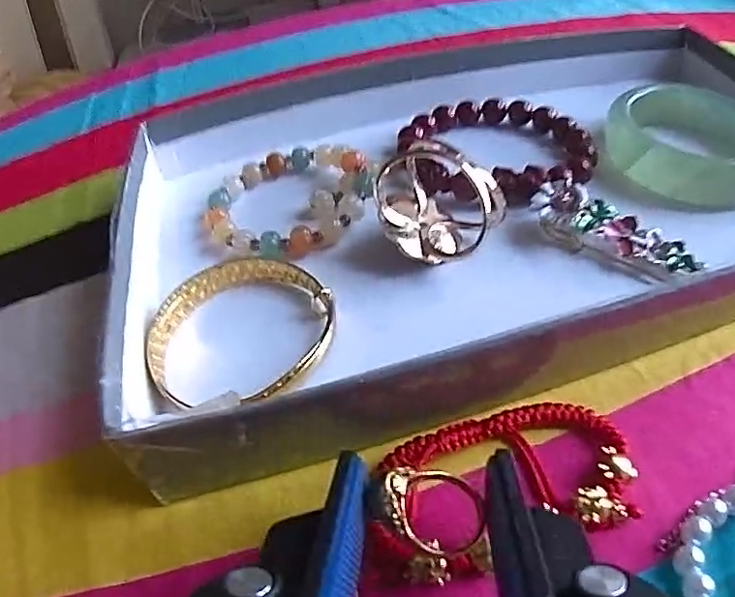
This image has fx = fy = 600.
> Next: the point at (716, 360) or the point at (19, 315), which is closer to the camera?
the point at (716, 360)
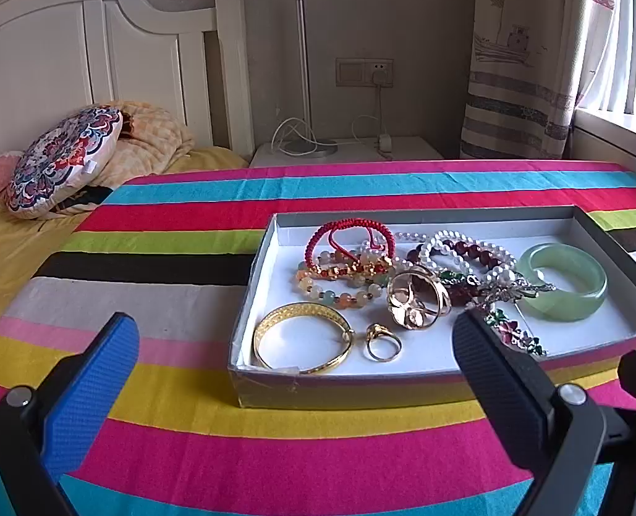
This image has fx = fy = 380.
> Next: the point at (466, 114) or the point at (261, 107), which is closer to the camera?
the point at (466, 114)
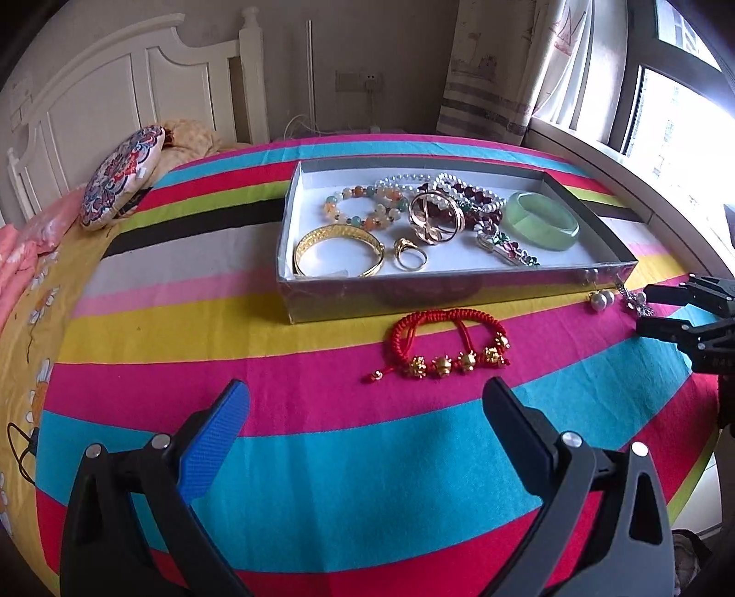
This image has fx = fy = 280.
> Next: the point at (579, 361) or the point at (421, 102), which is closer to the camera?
the point at (579, 361)
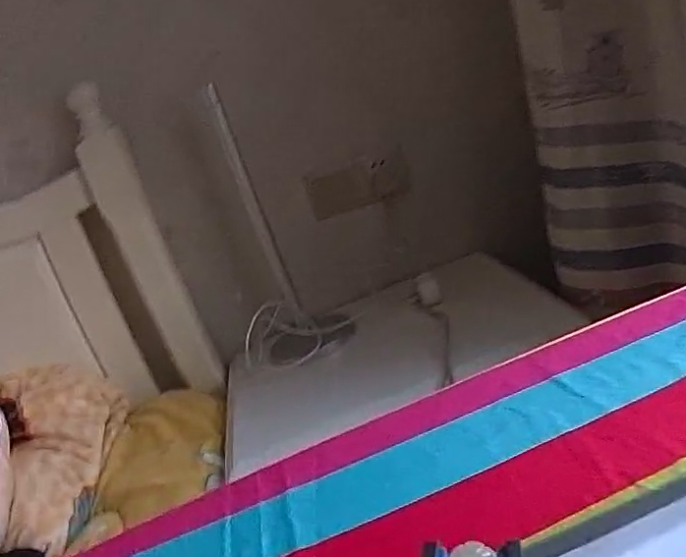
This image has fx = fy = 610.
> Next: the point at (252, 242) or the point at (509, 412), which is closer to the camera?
the point at (509, 412)
